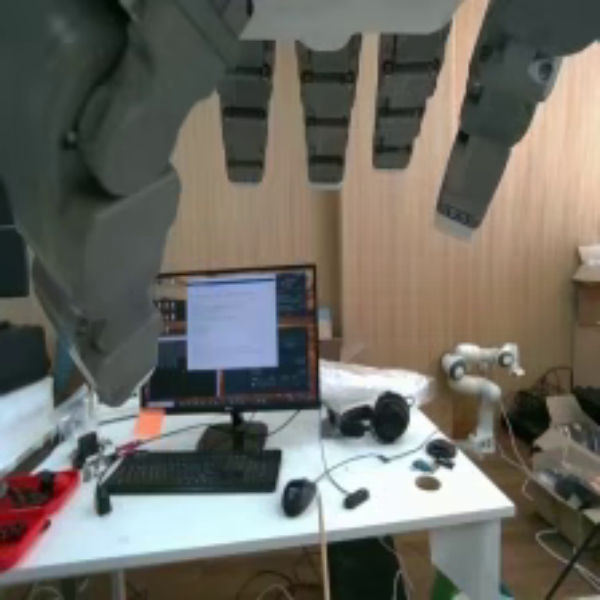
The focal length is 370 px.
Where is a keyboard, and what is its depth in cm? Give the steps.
Location: (194, 470)
Edges: (110, 475), (276, 471)
Size in the image = sqrt((276 - 110)^2 + (475 - 471)^2) = 166 px
Actual size ≈ 43.5 cm
Depth = focal length * actual size / size in the image = 370 * 43.5 / 166 = 97.0 cm
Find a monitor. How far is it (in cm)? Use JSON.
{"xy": [231, 338], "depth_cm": 110.5}
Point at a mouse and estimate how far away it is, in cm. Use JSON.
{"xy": [298, 496], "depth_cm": 80.5}
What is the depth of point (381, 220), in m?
2.699
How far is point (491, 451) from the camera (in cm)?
258.6
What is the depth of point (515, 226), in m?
2.868
